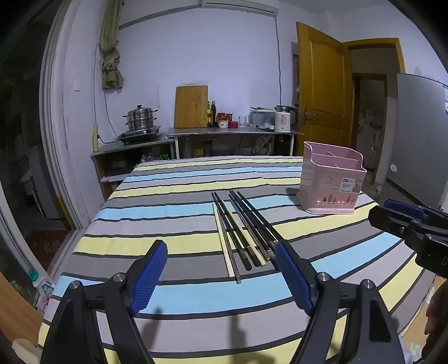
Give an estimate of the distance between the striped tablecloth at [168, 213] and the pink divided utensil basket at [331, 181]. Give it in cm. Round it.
35 cm
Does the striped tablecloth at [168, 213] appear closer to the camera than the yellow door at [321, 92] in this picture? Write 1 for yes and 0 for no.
1
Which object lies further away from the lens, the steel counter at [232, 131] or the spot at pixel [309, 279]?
the steel counter at [232, 131]
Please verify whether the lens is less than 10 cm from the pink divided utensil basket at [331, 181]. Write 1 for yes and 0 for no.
0
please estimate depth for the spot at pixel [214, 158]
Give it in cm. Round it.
69 cm
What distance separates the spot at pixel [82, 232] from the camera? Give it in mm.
1018 mm
